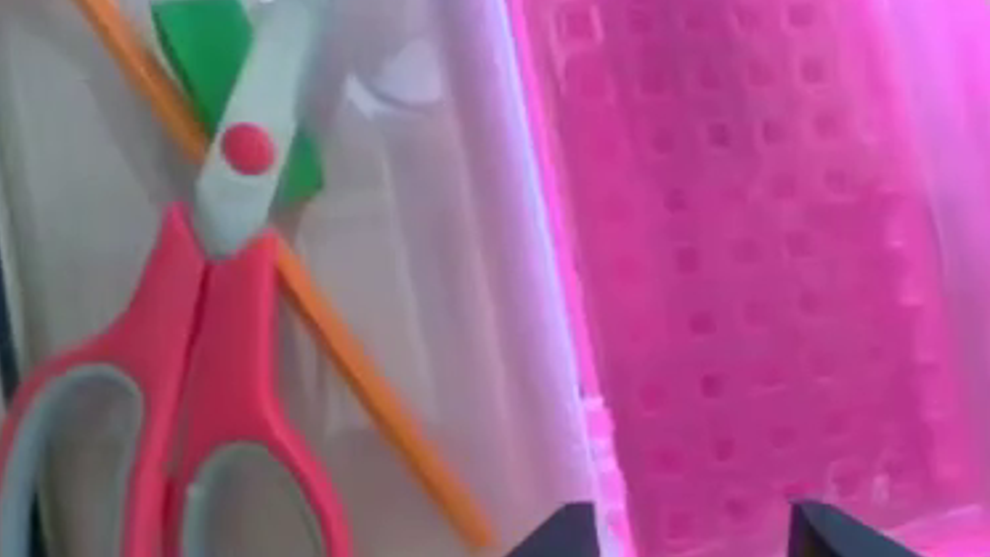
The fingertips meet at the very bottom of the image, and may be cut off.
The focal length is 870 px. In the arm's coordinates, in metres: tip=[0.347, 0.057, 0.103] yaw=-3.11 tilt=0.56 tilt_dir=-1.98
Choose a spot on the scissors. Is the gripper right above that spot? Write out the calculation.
Scissors: pixel (187, 351)
Where the gripper would land: (547, 525)
Gap right in the image: about -0.081 m
Gap up in the image: about 0.036 m
Image right, in the arm's axes = (cos(yaw), sin(yaw)) = (cos(-3.11), sin(-3.11)) = (-1.000, -0.032)
Image up, in the arm's axes = (-sin(yaw), cos(yaw)) = (0.032, -1.000)
Move = gap right * image right + gap up * image up = -0.081 * (-1.000, -0.032) + 0.036 * (0.032, -1.000) = (0.082, -0.033) m
New position = tip + move = (0.347, 0.057) + (0.082, -0.033) = (0.429, 0.024) m
Length of the move = sqrt(0.082^2 + (-0.033)^2) = 0.088 m
Lined up (within 0.02 m)? 0.088 >= 0.02, so no
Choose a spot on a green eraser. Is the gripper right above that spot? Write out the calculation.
Green eraser: pixel (203, 25)
Where the gripper would land: (547, 525)
Gap right in the image: about -0.085 m
Gap up in the image: about 0.113 m
Image right, in the arm's axes = (cos(yaw), sin(yaw)) = (cos(-3.11), sin(-3.11)) = (-1.000, -0.032)
Image up, in the arm's axes = (-sin(yaw), cos(yaw)) = (0.032, -1.000)
Move = gap right * image right + gap up * image up = -0.085 * (-1.000, -0.032) + 0.113 * (0.032, -1.000) = (0.089, -0.110) m
New position = tip + move = (0.347, 0.057) + (0.089, -0.110) = (0.436, -0.053) m
Length of the move = sqrt(0.089^2 + (-0.110)^2) = 0.141 m
Lined up (within 0.02 m)? 0.141 >= 0.02, so no
